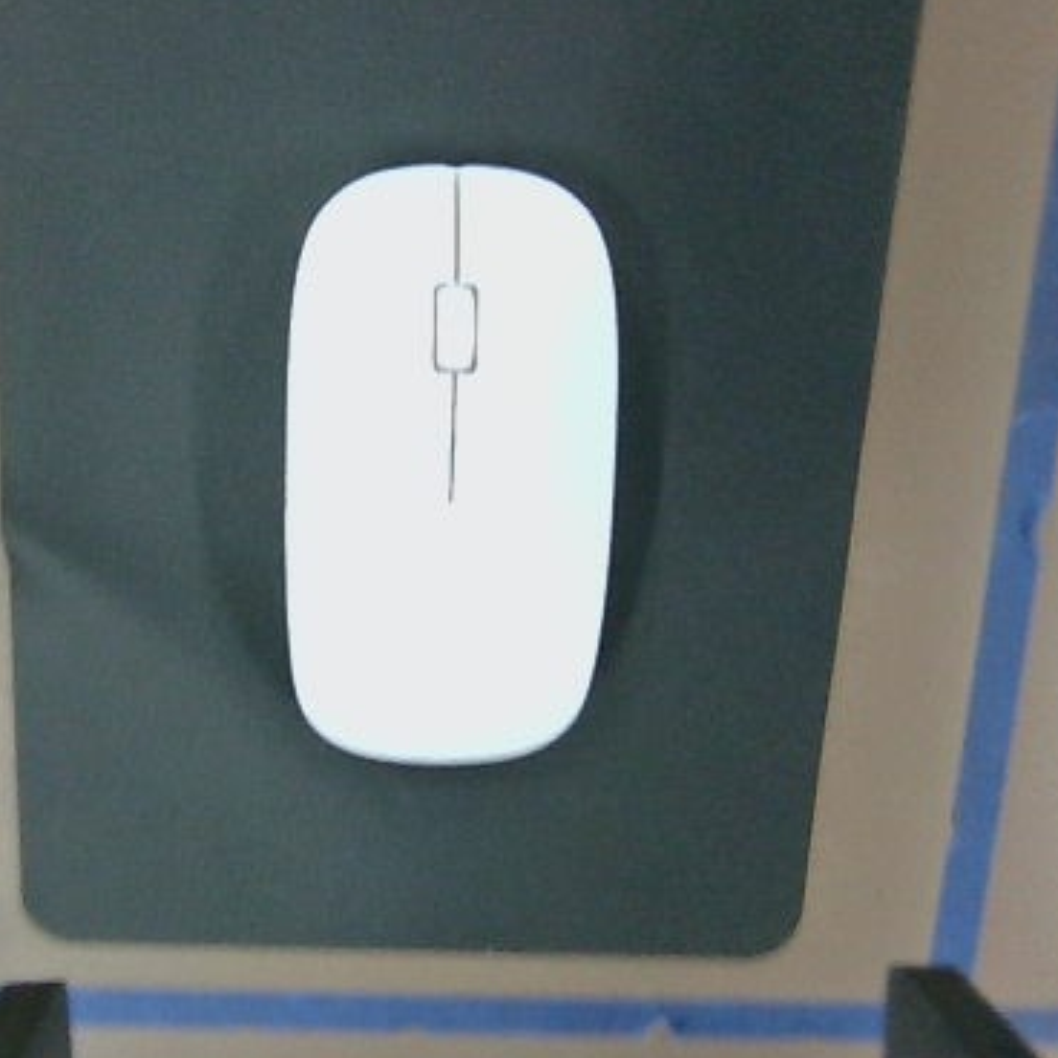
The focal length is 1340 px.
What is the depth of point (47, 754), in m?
0.27
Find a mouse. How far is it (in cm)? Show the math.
Position in the image: (452, 311)
Edge pixels: (437, 766), (460, 166)
Apparent size = √((460 - 437)² + (766 - 166)²) = 600 px
True size ≈ 11.2 cm
Depth = focal length · true size / apparent size = 1340 · 11.2 / 600 = 25.0 cm
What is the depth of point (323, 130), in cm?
24.0
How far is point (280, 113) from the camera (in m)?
0.24
